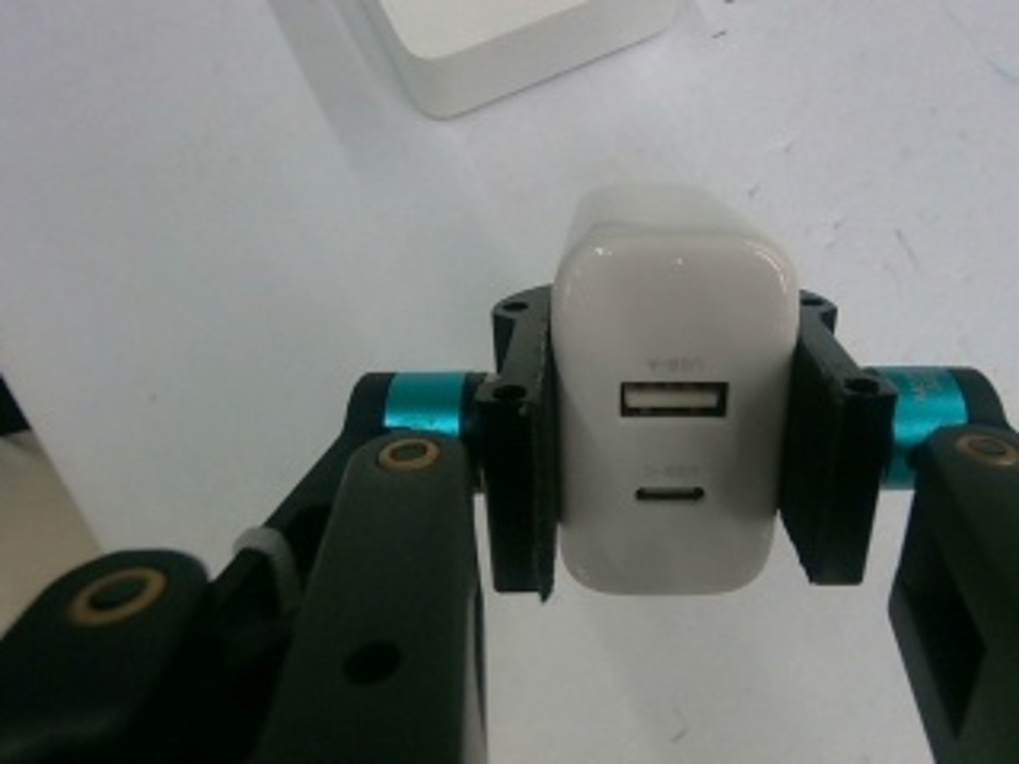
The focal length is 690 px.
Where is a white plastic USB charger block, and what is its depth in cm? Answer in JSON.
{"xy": [673, 294], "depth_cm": 9.1}
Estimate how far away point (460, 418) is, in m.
0.089
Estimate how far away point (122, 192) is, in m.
0.190
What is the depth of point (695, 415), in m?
0.097
